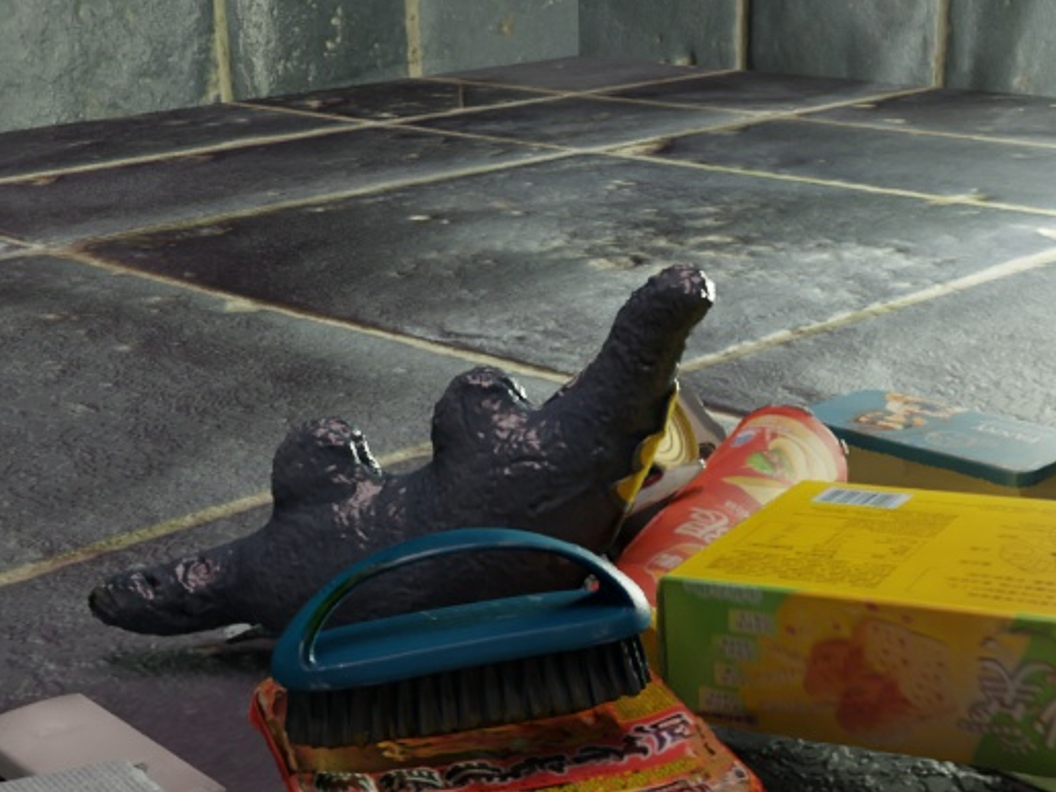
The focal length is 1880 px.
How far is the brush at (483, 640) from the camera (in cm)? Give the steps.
Edges: (270, 666), (649, 601)
Physical size across the view ≈ 14.2 cm
Size in pixels = √((649 − 270)² + (666 − 601)²) = 385 px
Distance from the camera = focal length × physical size / size in pixels = 1880 × 14.2 / 385 = 69.3 cm
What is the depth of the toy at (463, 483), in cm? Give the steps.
Edges: (89, 610), (685, 353)
Physical size across the view ≈ 31.2 cm
Size in pixels = √((685 − 89)² + (610 − 353)²) = 649 px
Distance from the camera = focal length × physical size / size in pixels = 1880 × 31.2 / 649 = 90.4 cm
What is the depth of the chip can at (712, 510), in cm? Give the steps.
Edges: (615, 561), (828, 428)
Physical size across the view ≈ 12.4 cm
Size in pixels = √((828 − 615)² + (561 − 428)²) = 251 px
Distance from the camera = focal length × physical size / size in pixels = 1880 × 12.4 / 251 = 92.9 cm
